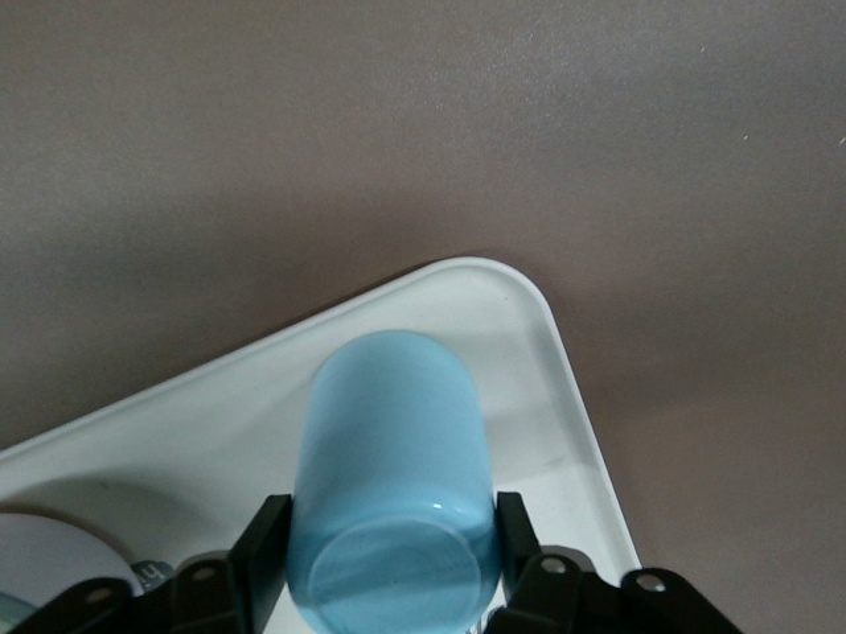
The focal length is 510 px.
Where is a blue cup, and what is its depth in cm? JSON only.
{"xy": [394, 489], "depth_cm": 12.8}
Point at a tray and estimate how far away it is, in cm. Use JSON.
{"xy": [529, 344], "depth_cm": 20.3}
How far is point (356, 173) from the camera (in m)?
0.180
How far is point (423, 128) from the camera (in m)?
0.177
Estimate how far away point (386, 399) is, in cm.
16.0
